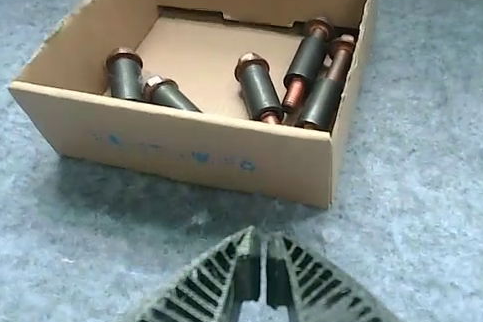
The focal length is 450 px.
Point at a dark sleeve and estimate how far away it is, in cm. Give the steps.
Pixel: (262, 97)
Edges: (242, 94), (272, 84)
Apparent span = sqrt((272 - 242)**2 + (94 - 84)**2) = 32 px
Real span ~ 1.8 cm
Depth = focal length * real span / apparent span = 450 * 1.8 / 32 = 25.3 cm
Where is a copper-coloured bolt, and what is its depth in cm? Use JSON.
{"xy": [249, 65], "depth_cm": 25.6}
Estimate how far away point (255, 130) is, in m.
0.183
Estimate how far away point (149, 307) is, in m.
0.091
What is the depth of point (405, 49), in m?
0.288
